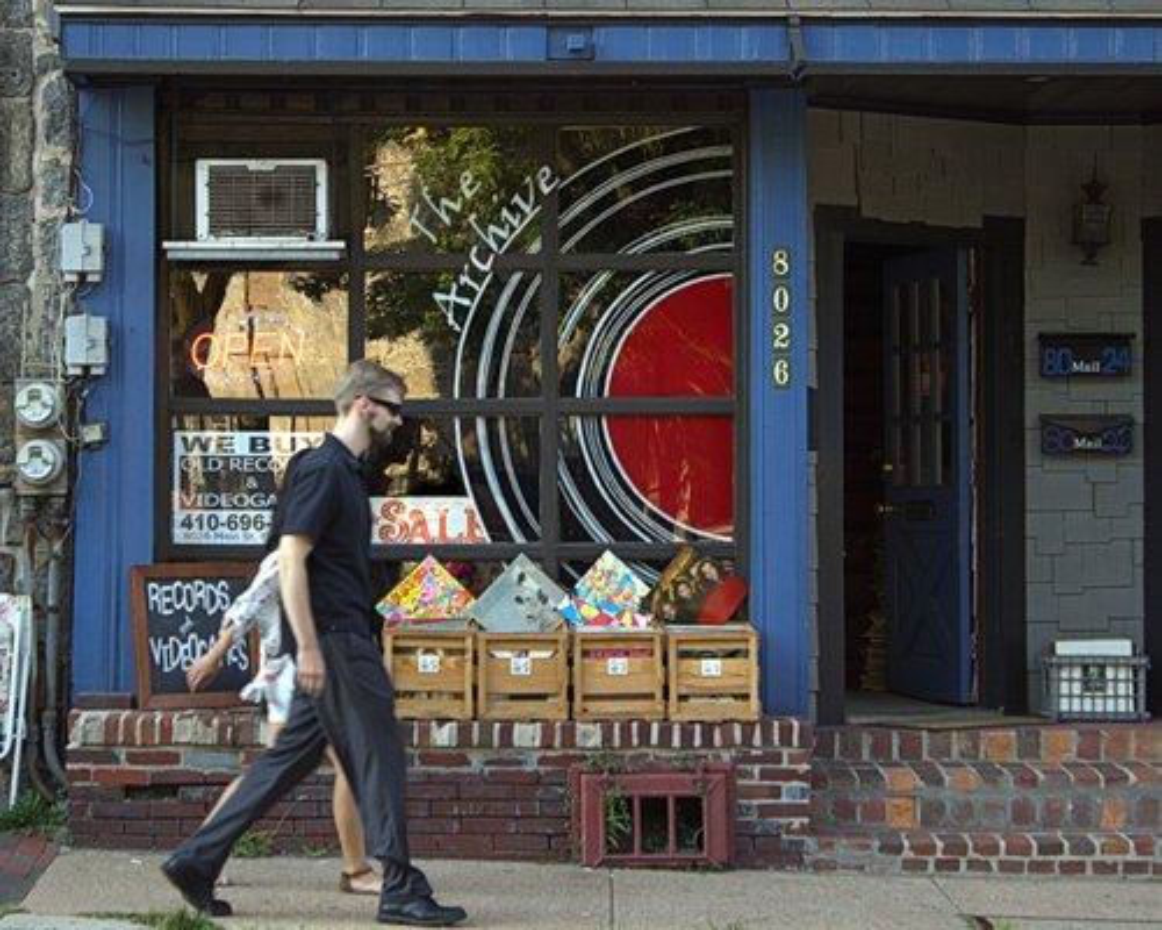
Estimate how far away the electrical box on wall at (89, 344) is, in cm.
733.6
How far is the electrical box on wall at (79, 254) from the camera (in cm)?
734.0
